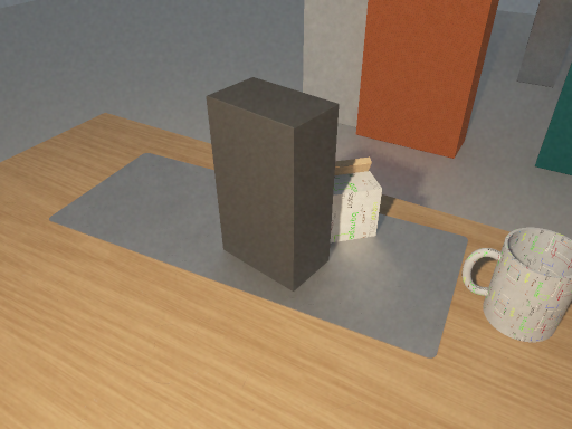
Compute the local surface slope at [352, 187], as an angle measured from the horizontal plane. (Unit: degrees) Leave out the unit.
2
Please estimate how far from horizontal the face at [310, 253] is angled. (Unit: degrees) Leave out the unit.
90
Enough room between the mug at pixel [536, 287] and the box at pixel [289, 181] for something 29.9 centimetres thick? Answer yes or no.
no
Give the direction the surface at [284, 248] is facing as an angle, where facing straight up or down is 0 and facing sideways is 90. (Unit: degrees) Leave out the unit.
90
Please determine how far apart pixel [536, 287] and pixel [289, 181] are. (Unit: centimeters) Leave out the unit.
27.1
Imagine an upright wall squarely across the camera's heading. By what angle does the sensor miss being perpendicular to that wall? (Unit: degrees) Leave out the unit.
53
